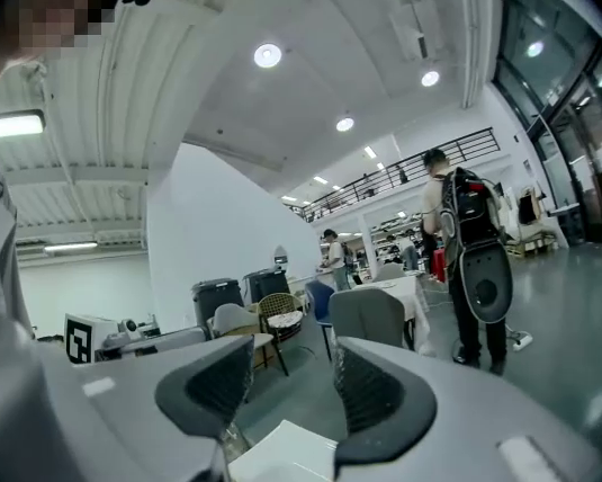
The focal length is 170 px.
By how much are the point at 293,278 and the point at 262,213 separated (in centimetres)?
150.6

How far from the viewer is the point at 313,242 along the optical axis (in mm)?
4711

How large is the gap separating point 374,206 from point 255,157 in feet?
15.973

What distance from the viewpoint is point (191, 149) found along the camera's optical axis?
2613 mm

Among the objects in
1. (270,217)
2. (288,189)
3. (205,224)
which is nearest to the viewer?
(205,224)

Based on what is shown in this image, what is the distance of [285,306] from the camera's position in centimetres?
235.4

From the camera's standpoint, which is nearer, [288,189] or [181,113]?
[181,113]

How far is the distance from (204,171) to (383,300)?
321.6cm

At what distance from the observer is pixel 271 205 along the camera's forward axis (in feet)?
12.394

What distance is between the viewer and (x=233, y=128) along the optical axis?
4704 millimetres

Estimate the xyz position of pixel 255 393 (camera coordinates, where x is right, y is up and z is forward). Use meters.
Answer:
(-0.376, -1.287, 1.090)

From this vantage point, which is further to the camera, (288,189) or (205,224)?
(288,189)

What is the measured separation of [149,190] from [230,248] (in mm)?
1485

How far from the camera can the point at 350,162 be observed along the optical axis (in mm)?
7255

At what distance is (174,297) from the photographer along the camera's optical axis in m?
1.281

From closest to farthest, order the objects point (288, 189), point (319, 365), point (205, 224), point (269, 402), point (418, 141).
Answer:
point (269, 402) → point (319, 365) → point (205, 224) → point (418, 141) → point (288, 189)

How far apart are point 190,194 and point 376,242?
5602 mm

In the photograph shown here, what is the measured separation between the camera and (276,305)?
2157 millimetres

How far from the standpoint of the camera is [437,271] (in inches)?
78.27

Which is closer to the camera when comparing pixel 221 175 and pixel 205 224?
pixel 205 224

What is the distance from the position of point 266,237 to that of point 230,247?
872 millimetres

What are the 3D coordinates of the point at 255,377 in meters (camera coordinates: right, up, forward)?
(-0.436, -1.332, 1.329)

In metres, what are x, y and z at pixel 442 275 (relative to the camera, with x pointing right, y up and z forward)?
(1.905, -0.428, 1.875)
